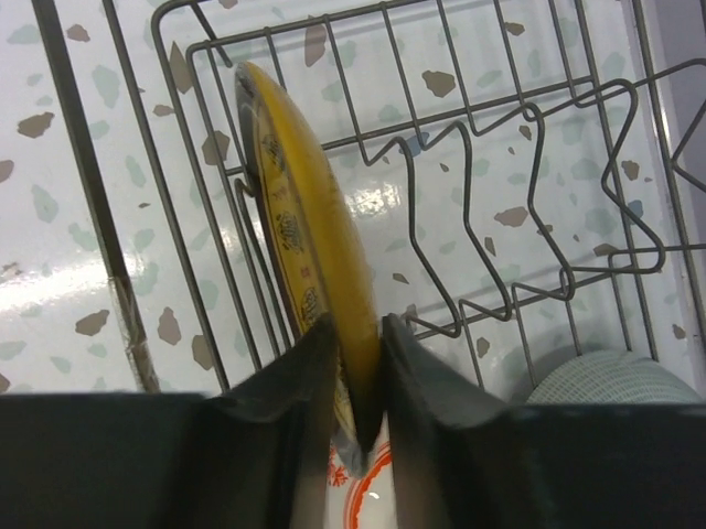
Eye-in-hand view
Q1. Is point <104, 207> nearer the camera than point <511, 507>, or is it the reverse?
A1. Pretty sure it's point <511, 507>.

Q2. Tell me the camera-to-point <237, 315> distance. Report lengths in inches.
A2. That's 9.4 in.

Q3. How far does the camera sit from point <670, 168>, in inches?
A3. Its depth is about 10.6 in.

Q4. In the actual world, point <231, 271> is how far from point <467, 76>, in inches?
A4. Looks like 6.8 in.

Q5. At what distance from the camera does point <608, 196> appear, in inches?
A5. It's 10.4 in away.

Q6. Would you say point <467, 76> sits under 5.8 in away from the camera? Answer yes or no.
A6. No

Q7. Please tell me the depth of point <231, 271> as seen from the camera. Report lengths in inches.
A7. 9.1 in, roughly.

